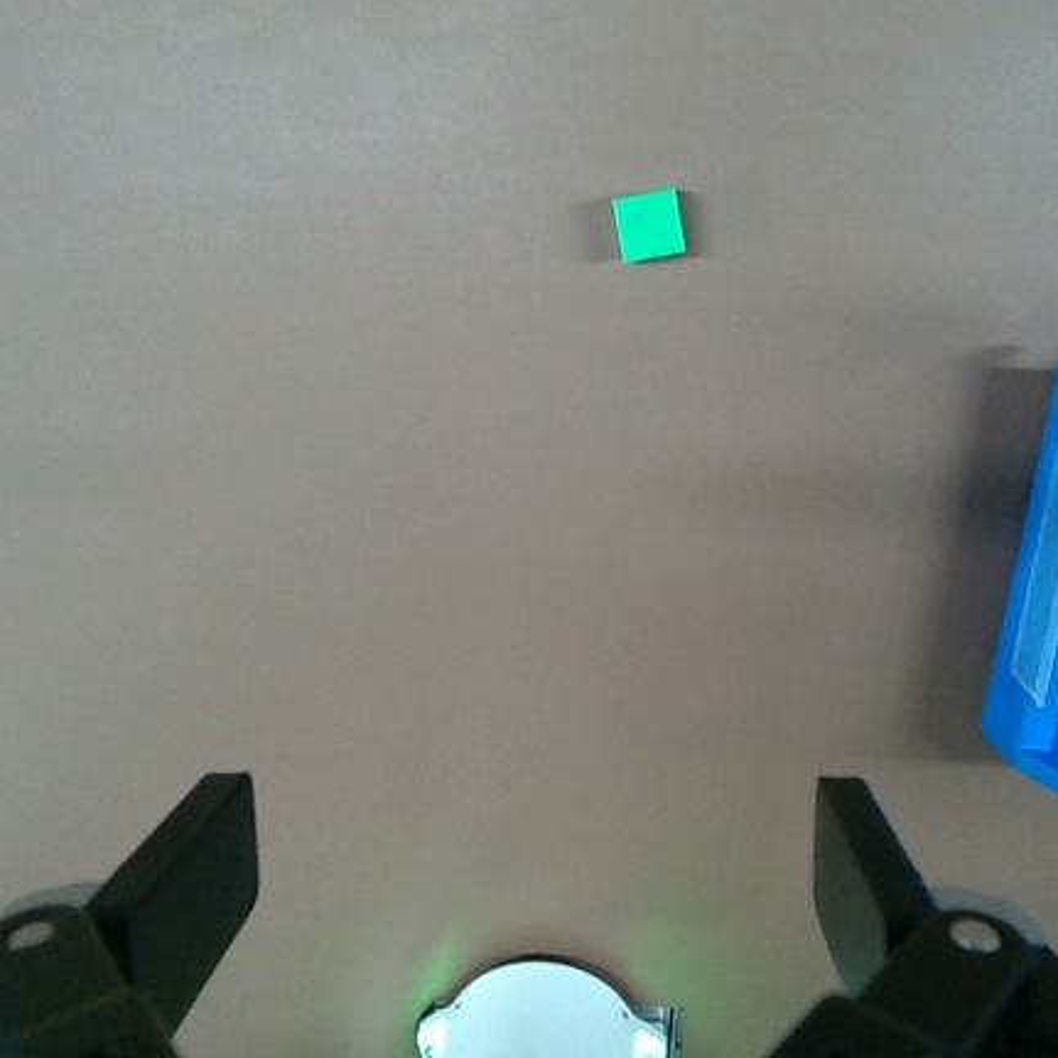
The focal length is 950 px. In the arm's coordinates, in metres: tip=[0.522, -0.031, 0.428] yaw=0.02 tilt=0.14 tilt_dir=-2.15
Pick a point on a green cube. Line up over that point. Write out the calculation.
Green cube: at (646, 217)
Spot straight below the gripper: (632, 445)
Error right in the picture ≈ 0.011 m
Error up in the picture ≈ 0.129 m
Picture right, in the arm's axes = (cos(yaw), sin(yaw)) = (cos(0.02), sin(0.02)) = (1.000, 0.020)
Picture up, in the arm's axes = (-sin(yaw), cos(yaw)) = (-0.020, 1.000)
Move = error right * picture right + error up * picture up = 0.011 * (1.000, 0.020) + 0.129 * (-0.020, 1.000) = (0.008, 0.129) m
Goal = tip + move = (0.522, -0.031) + (0.008, 0.129) = (0.530, 0.098) m
Length of the move = sqrt(0.008^2 + 0.129^2) = 0.129 m
Lined up before the move (within 0.02 m)? 0.129 >= 0.02, so no
